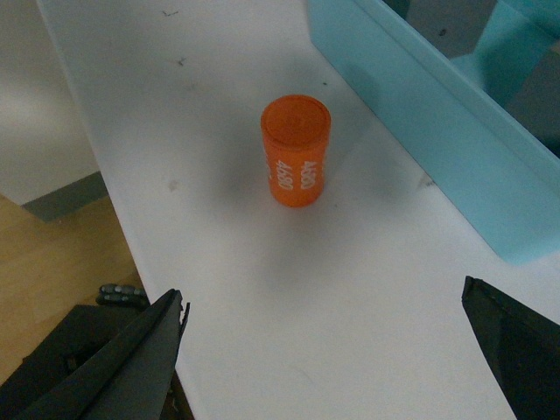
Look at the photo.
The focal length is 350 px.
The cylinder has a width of 4.0 cm.
